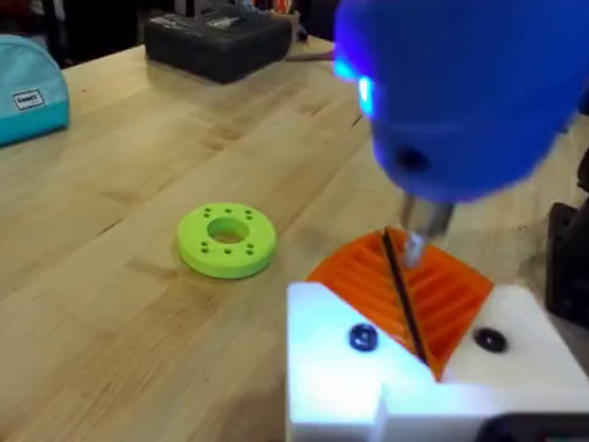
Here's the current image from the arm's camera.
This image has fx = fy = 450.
Operator: Which is closer to the camera if you compare point (215, 377) and point (323, 182)? Answer in JSON.
Robot: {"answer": "point (215, 377)"}
Operator: Which is closer to the camera if you compare point (54, 187) and point (82, 292)? Answer in JSON.
Robot: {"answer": "point (82, 292)"}
Operator: Which is closer to the camera if you compare point (210, 59) and point (36, 371)? Answer in JSON.
Robot: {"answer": "point (36, 371)"}
